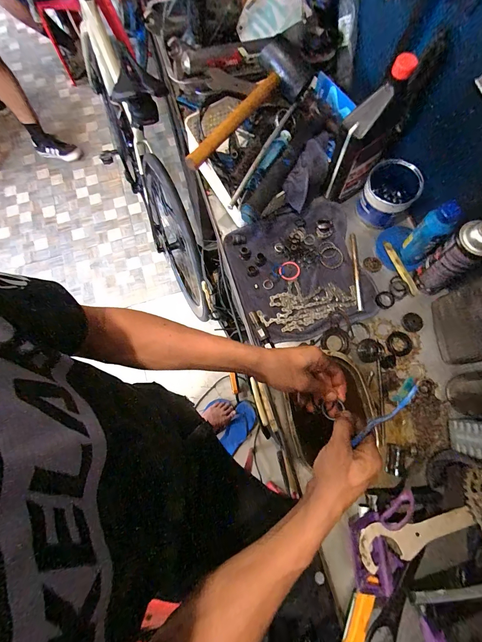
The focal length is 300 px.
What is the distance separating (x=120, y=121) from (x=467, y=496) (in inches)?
61.91

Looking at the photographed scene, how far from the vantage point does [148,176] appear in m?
1.19

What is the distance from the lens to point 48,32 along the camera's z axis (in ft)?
5.39

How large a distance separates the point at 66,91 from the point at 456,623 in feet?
9.06

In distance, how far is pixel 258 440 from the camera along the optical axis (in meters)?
1.32

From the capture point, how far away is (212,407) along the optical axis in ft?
4.36

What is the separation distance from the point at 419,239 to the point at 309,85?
1.322 ft

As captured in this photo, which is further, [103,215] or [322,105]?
[103,215]

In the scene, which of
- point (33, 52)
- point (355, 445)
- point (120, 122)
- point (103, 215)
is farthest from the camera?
point (33, 52)

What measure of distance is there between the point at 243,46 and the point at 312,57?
0.567 ft

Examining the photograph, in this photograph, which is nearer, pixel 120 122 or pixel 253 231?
pixel 253 231

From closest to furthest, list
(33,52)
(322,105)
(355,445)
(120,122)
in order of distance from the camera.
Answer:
(355,445) → (322,105) → (120,122) → (33,52)

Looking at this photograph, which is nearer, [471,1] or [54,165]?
[471,1]

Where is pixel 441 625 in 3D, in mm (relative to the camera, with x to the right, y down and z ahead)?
(294, 447, 434)

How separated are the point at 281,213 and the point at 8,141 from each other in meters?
2.03

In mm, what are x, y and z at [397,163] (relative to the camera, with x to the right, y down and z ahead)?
(307, -309, 579)

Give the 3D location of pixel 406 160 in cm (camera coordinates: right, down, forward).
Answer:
(32.2, -31.3, 57.5)

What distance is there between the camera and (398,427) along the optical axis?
1.794ft

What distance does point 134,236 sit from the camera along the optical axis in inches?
62.84

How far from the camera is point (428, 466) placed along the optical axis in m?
0.51

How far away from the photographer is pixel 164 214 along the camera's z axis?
1.35 m

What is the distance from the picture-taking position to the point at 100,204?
164.2 centimetres

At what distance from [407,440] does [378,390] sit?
0.10 m
